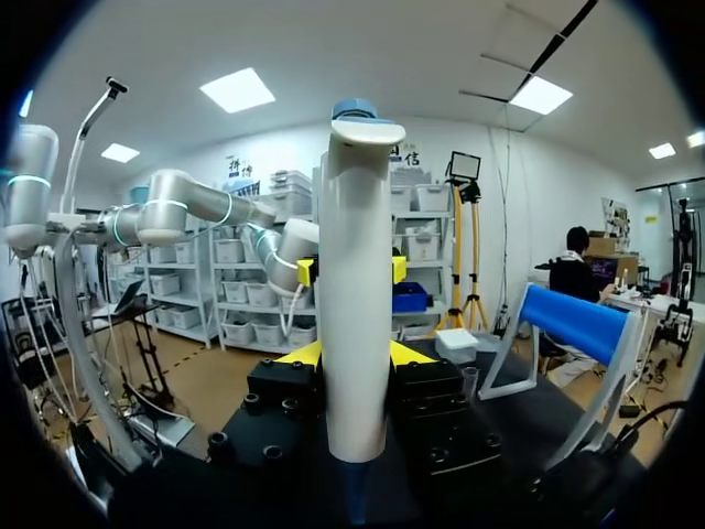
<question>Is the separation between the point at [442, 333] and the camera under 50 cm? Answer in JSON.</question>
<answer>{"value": false}</answer>
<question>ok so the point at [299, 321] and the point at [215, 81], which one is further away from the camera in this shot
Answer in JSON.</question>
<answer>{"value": "point at [299, 321]"}</answer>
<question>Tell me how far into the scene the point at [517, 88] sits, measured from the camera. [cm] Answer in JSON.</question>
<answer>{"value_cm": 141}</answer>
